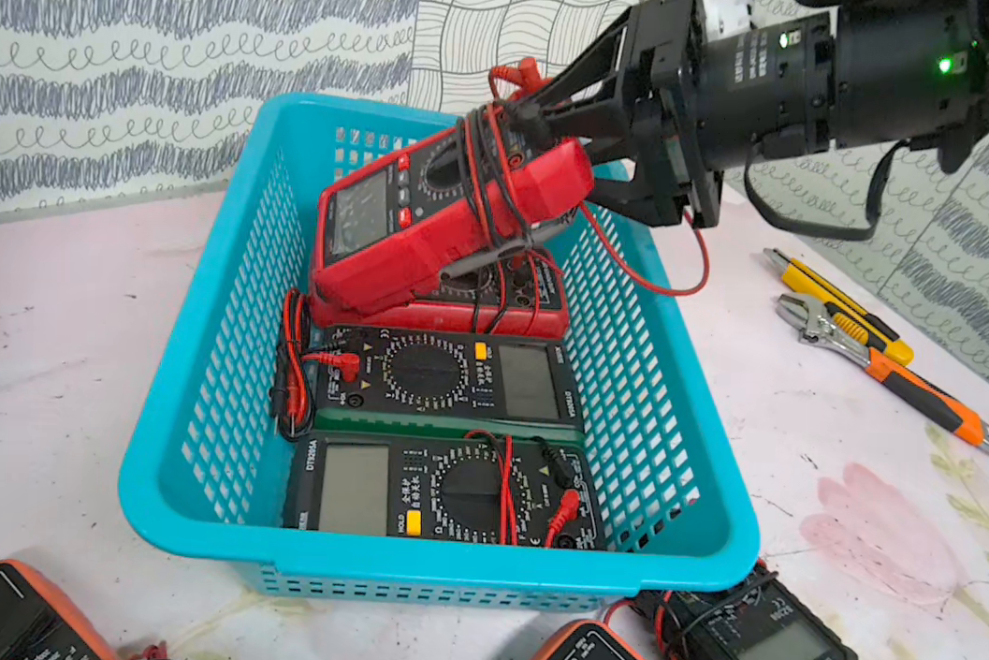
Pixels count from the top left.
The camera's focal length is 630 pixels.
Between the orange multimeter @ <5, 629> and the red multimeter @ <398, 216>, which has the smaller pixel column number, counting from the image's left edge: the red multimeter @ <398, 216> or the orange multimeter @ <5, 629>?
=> the orange multimeter
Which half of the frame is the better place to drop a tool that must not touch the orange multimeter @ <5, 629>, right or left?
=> right
